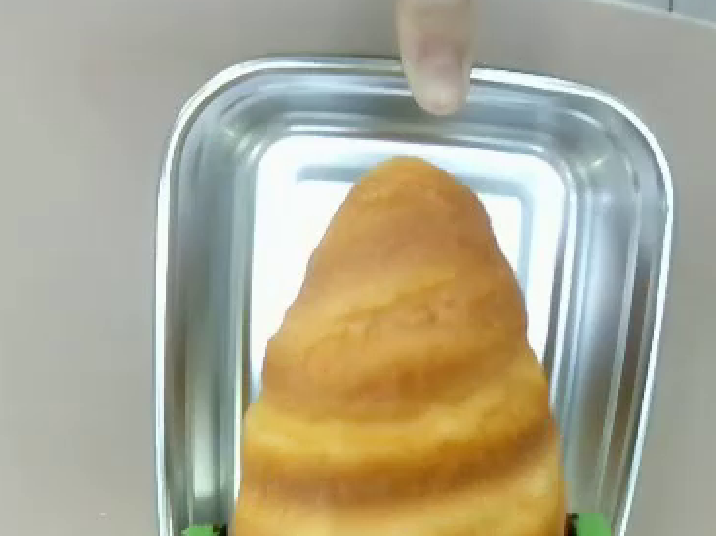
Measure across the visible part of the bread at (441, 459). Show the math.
Real span ≈ 5.9 cm
Opposite edges: (241, 440), (563, 471)
Span in the image = √((563 − 241)² + (471 − 440)²) = 323 px
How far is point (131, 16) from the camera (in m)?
0.201
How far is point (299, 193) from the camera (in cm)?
21.4
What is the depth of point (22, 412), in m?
0.234
